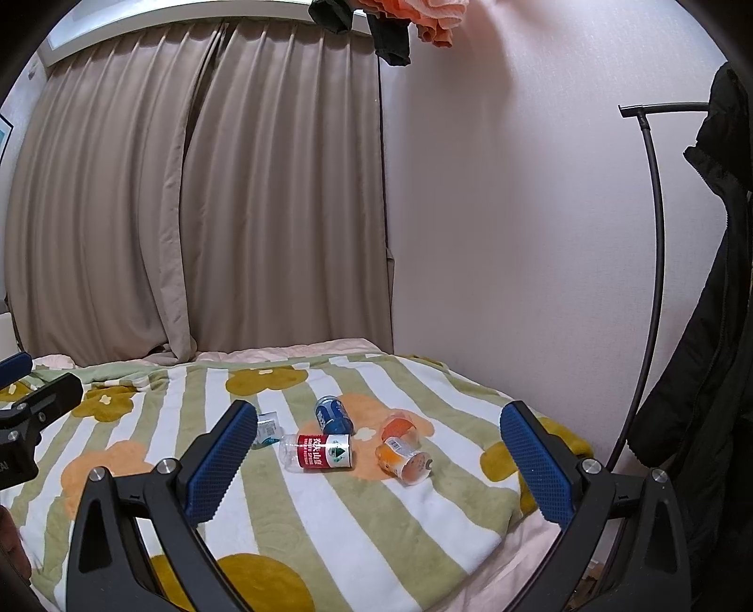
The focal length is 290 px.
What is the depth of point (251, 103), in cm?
98.5
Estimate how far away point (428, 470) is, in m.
0.41
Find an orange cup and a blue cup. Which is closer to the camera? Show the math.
Orange cup: at (406, 460), depth ≈ 38.7 cm
Blue cup: at (333, 414), depth ≈ 55.4 cm
Depths: 38.7 < 55.4
Closer to the camera: orange cup
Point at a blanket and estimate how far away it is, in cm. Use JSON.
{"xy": [400, 518], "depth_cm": 32.8}
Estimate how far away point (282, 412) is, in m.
0.62
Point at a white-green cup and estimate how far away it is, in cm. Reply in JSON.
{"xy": [267, 426], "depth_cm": 51.6}
